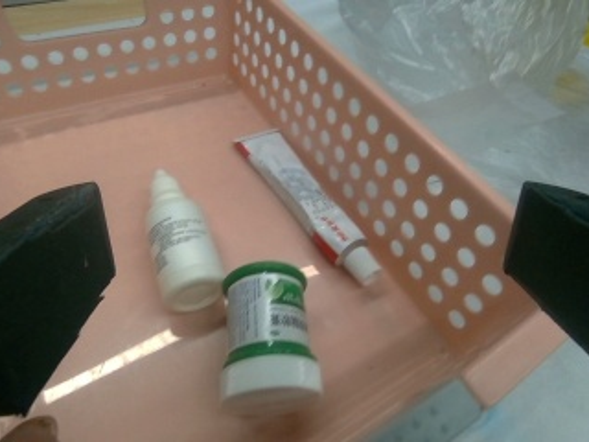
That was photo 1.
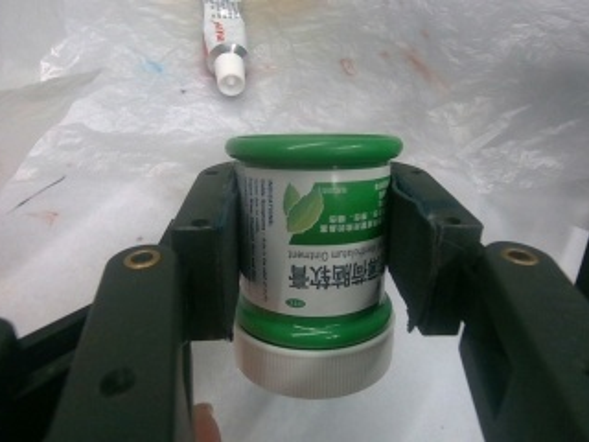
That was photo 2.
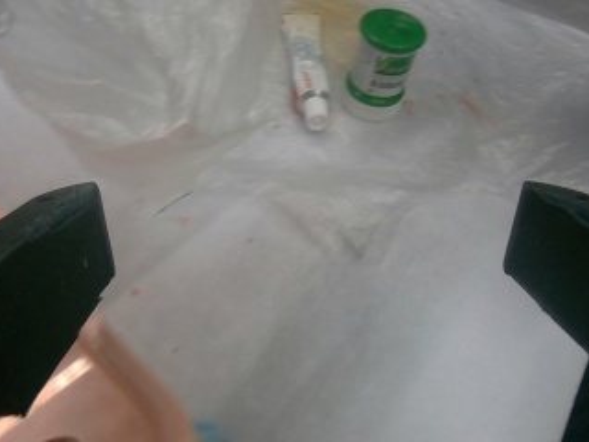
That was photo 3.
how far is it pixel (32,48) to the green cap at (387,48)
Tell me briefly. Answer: It comes to 23.5 cm.
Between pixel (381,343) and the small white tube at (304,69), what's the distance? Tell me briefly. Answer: Close to 17.8 cm.
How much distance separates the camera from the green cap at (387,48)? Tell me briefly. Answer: Depth: 22.3 cm.
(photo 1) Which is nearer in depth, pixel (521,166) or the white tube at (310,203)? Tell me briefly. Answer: The white tube at (310,203) is closer to the camera.
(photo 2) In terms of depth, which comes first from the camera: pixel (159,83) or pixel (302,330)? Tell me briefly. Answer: It's pixel (302,330).
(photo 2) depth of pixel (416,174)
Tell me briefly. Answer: Looks like 8.8 cm.
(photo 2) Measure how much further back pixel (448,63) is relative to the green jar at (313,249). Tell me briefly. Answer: Close to 16.9 cm.
